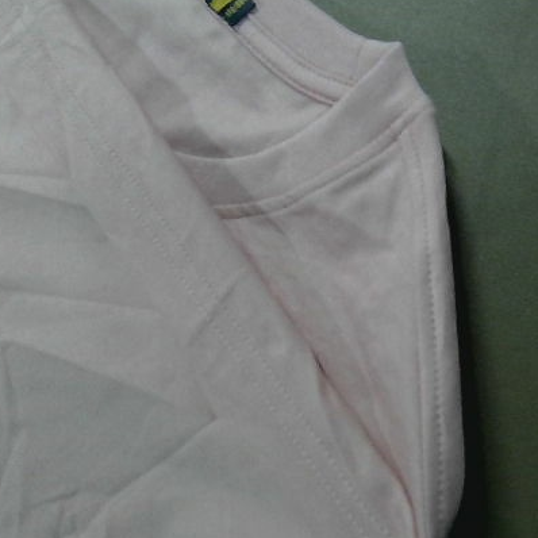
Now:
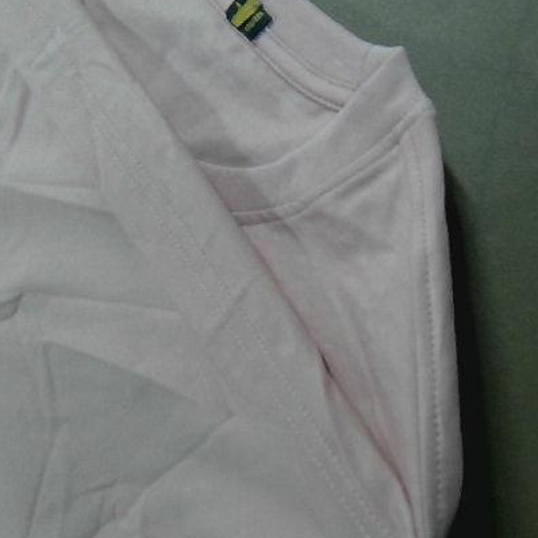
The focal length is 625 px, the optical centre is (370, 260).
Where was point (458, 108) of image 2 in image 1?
[459, 103]
